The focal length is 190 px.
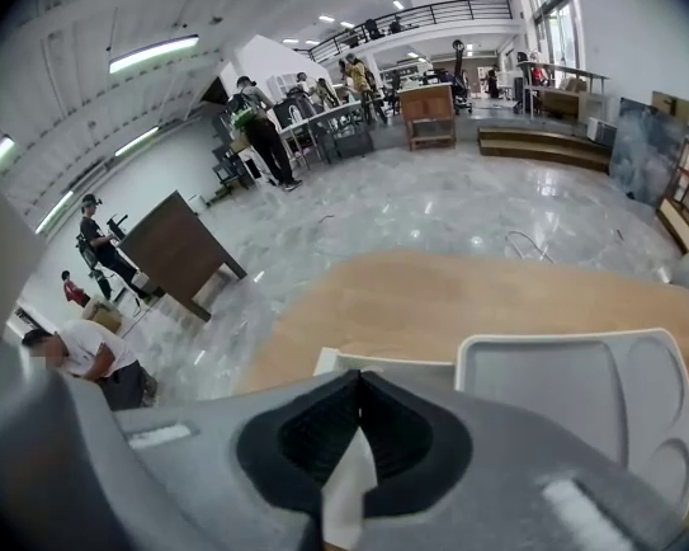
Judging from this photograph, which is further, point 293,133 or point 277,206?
point 293,133

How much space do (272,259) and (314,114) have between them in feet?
11.030

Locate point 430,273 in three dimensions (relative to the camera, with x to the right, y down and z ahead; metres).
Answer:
(0.143, -0.003, 0.298)

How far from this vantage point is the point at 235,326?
3.593 feet

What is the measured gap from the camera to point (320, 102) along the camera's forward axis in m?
3.384

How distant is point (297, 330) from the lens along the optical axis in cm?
32.3

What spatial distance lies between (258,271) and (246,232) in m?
0.929

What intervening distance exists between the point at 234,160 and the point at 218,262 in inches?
151.43

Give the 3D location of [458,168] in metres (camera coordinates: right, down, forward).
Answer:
(1.064, -1.022, 1.488)

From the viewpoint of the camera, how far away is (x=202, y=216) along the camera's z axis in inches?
174.05

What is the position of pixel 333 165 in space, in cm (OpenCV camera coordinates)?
(-19.8, -174.7, 280.6)

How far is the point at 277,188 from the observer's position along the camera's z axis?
9.887 feet

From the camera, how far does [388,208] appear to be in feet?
4.480

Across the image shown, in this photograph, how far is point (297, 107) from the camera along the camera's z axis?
2.719 m

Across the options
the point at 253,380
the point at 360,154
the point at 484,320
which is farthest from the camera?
the point at 360,154

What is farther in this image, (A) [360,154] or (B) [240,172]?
(B) [240,172]

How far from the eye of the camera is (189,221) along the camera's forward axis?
1.017 metres

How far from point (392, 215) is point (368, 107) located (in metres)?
3.079

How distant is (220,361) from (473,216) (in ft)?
5.723

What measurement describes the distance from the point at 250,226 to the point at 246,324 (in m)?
1.515

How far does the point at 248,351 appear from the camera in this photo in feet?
3.073

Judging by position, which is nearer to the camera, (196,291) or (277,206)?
(196,291)

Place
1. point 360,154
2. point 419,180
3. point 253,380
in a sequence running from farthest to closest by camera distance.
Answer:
point 360,154 > point 419,180 > point 253,380
